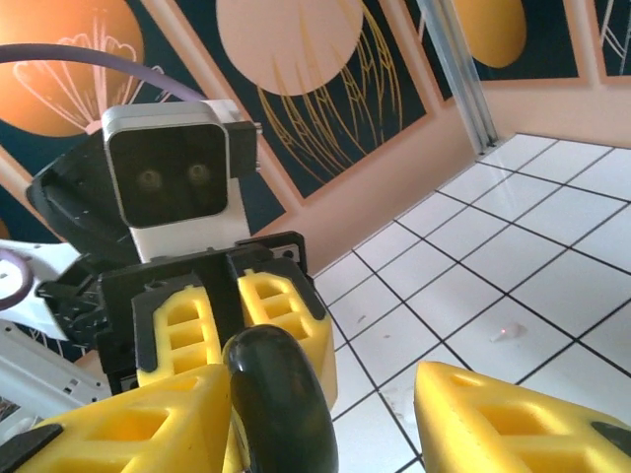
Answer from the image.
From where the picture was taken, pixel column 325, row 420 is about 9.0 centimeters away.
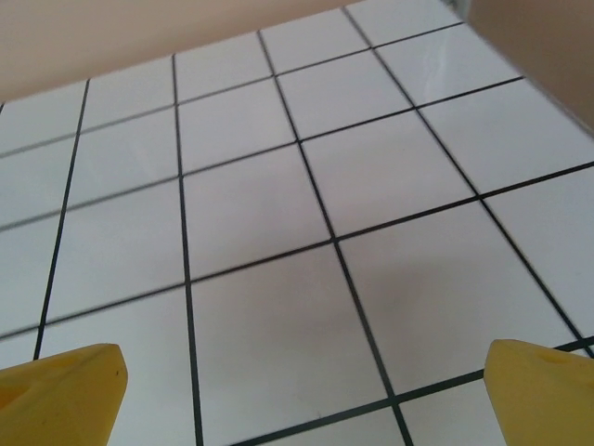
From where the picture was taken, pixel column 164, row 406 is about 19.7 centimeters away.
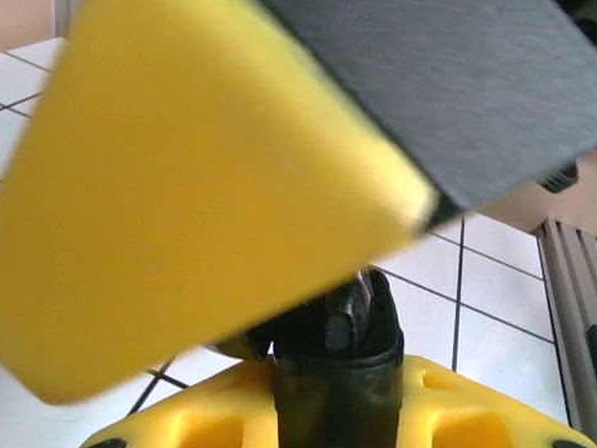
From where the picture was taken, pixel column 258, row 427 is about 6.7 centimeters away.
